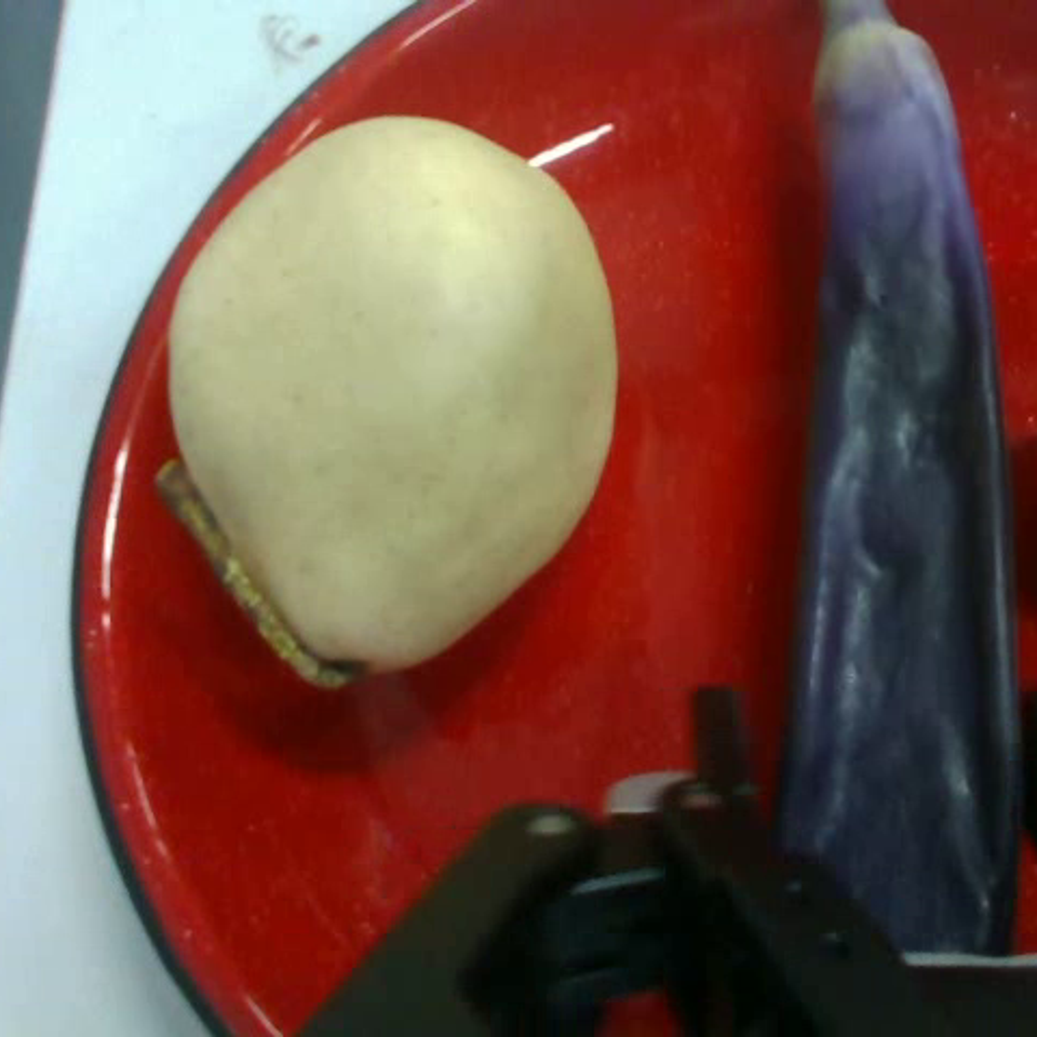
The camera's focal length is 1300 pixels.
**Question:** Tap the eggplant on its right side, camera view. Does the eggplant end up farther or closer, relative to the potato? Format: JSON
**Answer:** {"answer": "closer"}

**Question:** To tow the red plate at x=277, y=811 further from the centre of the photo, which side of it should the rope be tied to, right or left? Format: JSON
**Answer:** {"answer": "left"}

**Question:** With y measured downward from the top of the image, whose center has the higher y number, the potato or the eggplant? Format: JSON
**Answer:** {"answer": "the eggplant"}

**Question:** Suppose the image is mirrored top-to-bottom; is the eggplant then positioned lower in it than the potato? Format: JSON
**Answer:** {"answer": "no"}

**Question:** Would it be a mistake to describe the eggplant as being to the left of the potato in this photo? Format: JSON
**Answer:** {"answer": "yes"}

